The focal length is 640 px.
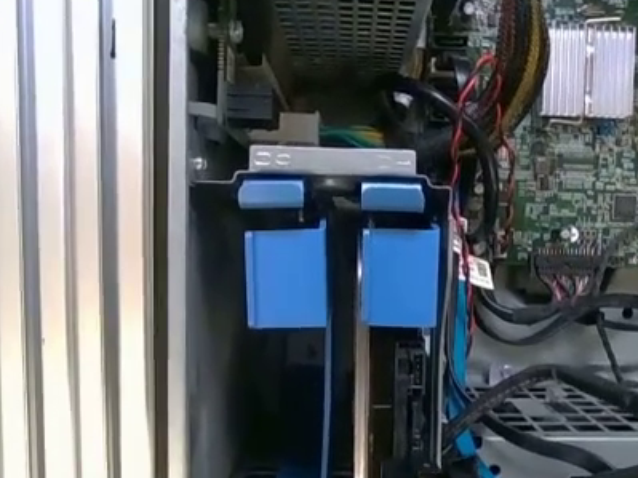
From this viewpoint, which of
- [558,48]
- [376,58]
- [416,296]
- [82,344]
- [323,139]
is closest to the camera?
[416,296]

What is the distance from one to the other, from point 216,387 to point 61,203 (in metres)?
0.17

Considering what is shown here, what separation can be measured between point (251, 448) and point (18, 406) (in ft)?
0.44

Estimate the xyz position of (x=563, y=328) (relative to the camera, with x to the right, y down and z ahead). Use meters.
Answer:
(0.122, 0.045, 0.305)

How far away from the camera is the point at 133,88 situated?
331mm

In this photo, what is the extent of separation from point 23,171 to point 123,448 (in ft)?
0.48

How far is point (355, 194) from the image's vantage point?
17.6 centimetres

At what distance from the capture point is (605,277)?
0.31 metres

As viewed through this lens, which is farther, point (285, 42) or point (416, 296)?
point (285, 42)

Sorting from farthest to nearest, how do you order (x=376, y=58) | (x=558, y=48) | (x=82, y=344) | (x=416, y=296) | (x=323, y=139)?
1. (x=82, y=344)
2. (x=558, y=48)
3. (x=376, y=58)
4. (x=323, y=139)
5. (x=416, y=296)

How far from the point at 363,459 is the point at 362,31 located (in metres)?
0.14

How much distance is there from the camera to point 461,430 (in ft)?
0.67

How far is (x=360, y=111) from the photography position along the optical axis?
0.983 feet

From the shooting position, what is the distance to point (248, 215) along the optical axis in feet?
0.59

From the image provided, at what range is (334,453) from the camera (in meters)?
0.21

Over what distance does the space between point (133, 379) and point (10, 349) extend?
0.06m

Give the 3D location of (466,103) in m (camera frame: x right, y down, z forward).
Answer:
(0.058, -0.053, 0.250)

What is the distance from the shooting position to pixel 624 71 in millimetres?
294

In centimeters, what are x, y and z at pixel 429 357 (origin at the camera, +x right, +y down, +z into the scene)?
(3.1, 3.3, 17.2)

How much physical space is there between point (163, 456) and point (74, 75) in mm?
231

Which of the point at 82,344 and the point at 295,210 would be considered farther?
the point at 82,344

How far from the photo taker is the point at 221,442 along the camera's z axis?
218 mm

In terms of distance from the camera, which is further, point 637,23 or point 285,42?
point 637,23
